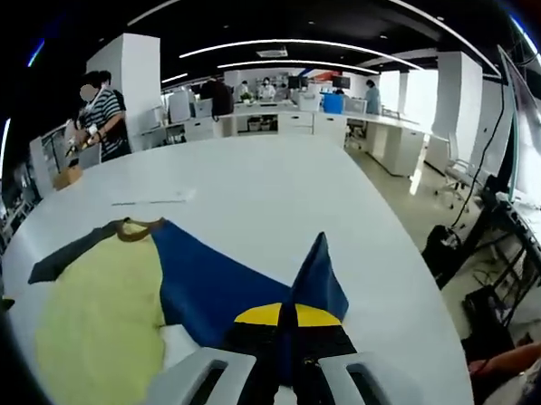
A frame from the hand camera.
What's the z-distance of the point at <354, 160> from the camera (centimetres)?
273.7 centimetres
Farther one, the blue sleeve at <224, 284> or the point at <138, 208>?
the point at <138, 208>
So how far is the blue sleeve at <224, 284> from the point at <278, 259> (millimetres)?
82 millimetres
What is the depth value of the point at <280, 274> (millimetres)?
232 millimetres
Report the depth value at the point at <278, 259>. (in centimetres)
25.4 centimetres
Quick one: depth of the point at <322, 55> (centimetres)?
461.6 centimetres
